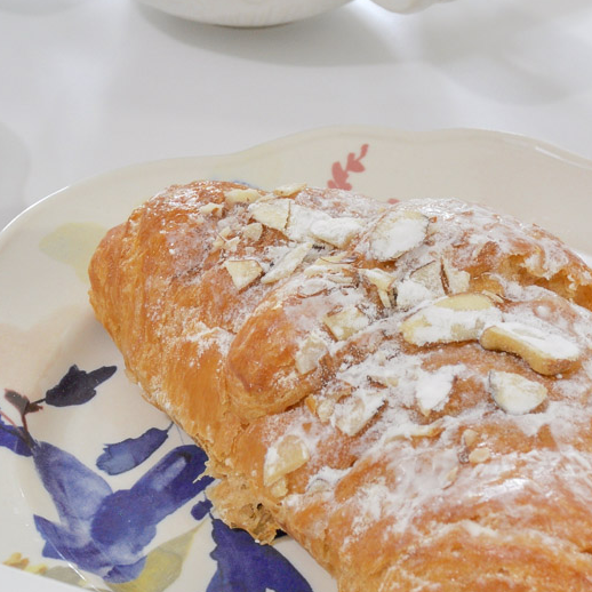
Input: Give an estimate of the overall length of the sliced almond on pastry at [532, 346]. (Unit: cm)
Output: It's about 2.0 cm long.
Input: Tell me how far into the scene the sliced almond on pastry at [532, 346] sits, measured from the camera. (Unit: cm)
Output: Estimated at 36.8 cm.
